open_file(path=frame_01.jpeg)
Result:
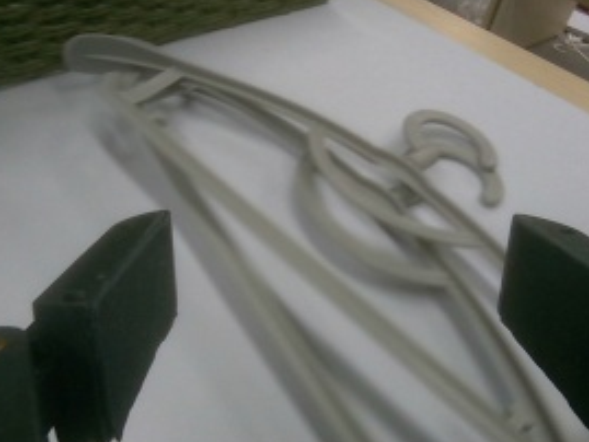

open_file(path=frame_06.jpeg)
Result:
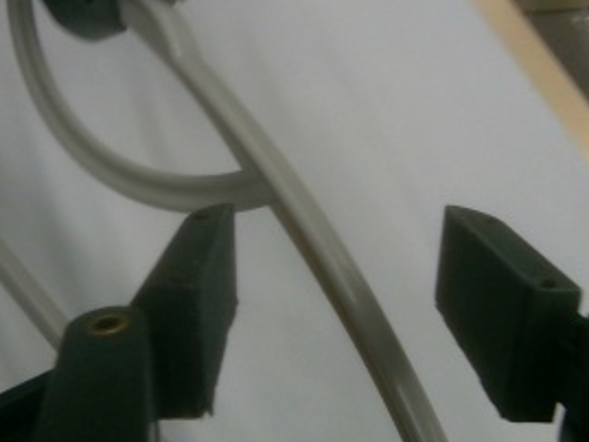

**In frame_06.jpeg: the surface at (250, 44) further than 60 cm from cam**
Nope.

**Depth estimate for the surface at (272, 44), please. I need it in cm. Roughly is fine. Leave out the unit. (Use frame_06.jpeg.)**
31

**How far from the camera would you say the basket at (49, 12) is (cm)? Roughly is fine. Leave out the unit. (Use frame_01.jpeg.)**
31

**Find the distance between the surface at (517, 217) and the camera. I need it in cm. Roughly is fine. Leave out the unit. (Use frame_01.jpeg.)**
10

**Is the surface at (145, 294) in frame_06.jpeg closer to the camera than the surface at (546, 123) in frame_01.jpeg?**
Yep.

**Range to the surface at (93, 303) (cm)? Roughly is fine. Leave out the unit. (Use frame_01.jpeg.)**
7

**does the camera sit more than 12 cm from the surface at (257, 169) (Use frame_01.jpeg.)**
Yep.

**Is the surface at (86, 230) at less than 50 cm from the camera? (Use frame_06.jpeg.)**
Yep.

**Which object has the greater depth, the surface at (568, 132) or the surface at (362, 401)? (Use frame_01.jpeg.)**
surface at (568, 132)

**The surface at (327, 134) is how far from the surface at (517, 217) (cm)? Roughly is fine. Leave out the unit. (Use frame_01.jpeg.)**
22

